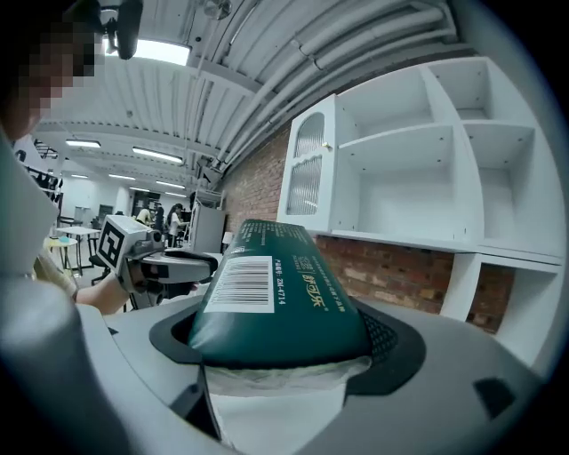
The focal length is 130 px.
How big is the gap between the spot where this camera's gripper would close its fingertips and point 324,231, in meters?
0.36

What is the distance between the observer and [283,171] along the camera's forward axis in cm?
128.6

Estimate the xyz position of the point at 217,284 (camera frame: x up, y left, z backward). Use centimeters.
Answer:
(-3.7, 4.4, -8.2)

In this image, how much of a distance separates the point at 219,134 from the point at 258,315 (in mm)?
3212

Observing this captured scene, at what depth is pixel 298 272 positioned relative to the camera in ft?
0.31

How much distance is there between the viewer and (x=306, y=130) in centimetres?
58.3

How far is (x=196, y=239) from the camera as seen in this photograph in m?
2.31

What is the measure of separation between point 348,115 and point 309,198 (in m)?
0.48

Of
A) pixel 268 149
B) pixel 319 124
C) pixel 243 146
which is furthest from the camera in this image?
pixel 243 146

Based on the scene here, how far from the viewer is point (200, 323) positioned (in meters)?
0.06

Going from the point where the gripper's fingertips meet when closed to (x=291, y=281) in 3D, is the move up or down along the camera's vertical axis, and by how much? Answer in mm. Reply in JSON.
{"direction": "up", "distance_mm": 19}

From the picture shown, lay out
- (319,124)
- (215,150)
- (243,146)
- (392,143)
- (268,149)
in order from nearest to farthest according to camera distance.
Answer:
1. (392,143)
2. (319,124)
3. (268,149)
4. (243,146)
5. (215,150)

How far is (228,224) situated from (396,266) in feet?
8.25

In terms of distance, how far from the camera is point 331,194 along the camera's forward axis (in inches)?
16.72

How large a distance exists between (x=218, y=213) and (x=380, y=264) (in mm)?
2697

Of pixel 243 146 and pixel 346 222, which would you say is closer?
pixel 346 222

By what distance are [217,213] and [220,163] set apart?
125.4cm

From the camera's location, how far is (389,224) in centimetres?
47.4

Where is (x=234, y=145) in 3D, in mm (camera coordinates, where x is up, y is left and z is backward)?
(1481, 839, -2043)

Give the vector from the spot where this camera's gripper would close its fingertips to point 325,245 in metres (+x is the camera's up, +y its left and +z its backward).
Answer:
(-0.042, -0.269, -0.679)

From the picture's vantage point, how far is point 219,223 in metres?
2.55

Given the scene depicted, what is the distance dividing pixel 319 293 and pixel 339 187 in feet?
1.45

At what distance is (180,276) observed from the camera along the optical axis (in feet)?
0.45

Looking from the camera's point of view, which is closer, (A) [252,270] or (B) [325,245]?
(A) [252,270]

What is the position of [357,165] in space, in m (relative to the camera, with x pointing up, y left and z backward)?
(0.293, -0.343, -0.530)

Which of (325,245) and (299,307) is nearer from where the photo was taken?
(299,307)

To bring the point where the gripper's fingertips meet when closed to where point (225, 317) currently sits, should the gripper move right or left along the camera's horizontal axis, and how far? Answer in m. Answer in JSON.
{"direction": "left", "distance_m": 0.022}
